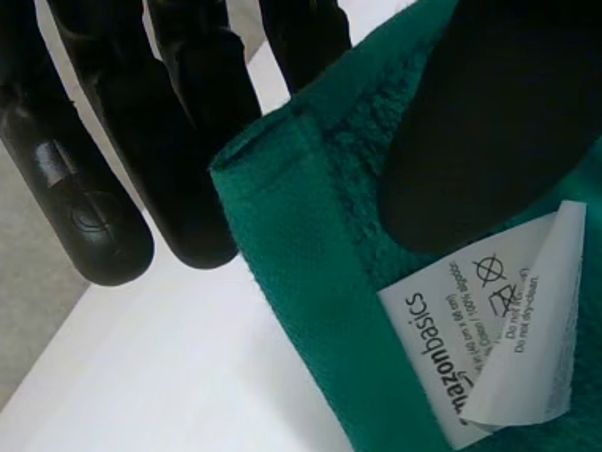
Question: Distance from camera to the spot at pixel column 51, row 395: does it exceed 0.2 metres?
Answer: yes

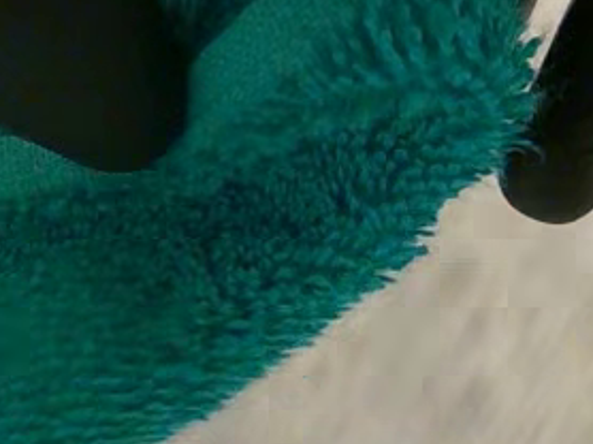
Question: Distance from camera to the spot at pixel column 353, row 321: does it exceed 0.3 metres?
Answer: yes

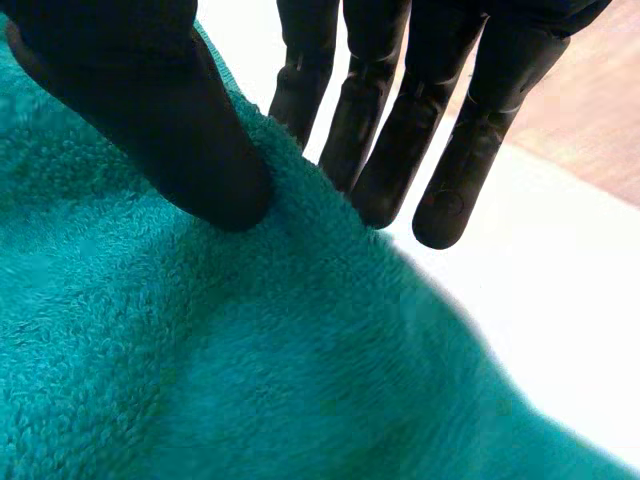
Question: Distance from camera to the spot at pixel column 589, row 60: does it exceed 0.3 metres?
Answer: yes

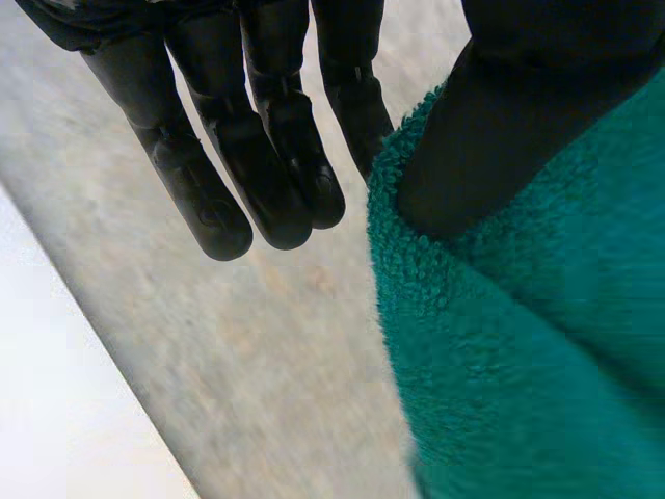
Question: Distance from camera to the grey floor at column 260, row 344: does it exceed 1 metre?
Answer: no

